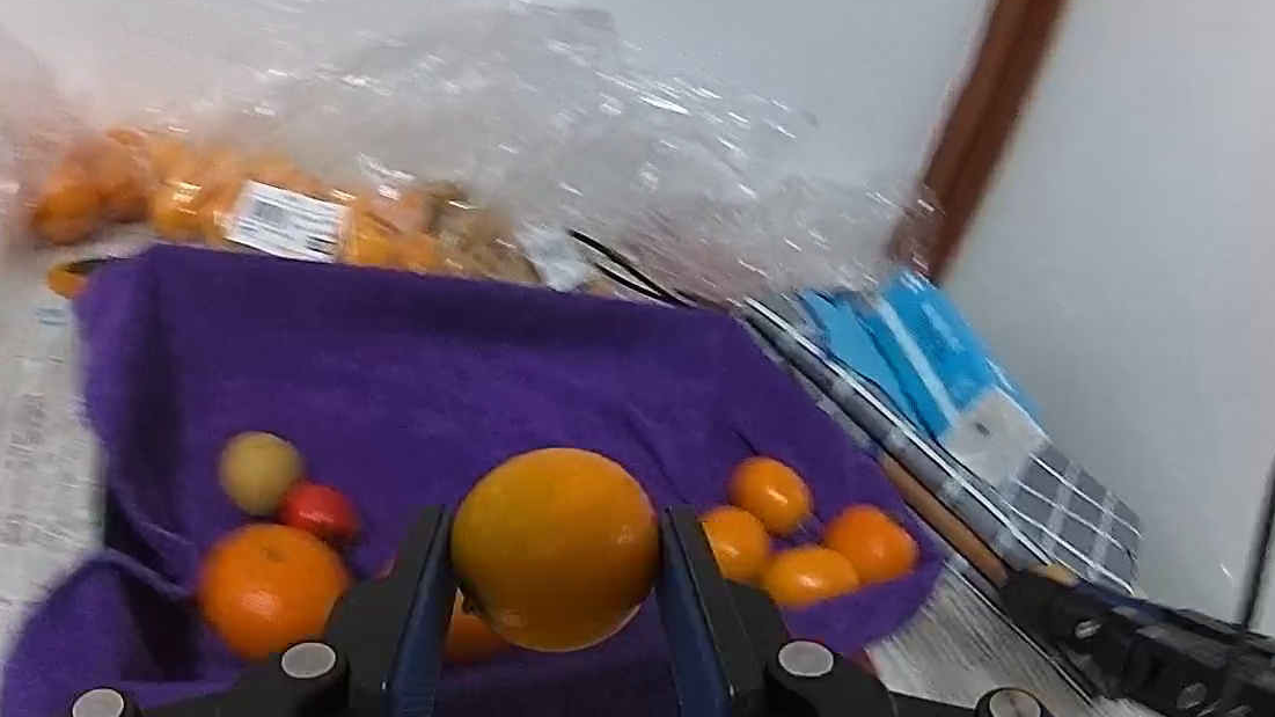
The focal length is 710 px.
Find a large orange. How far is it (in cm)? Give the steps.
Location: (555, 549)
Opposite edges: (451, 550), (659, 550)
Apparent size = 659 - 451 = 208 px
Real size ≈ 3.2 cm
Depth = focal length × real size / apparent size = 710 × 3.2 / 208 = 10.9 cm
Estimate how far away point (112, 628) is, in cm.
13.2
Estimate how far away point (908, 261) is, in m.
0.72
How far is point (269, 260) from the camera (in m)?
0.29
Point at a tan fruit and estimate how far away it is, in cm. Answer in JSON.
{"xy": [262, 470], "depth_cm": 20.8}
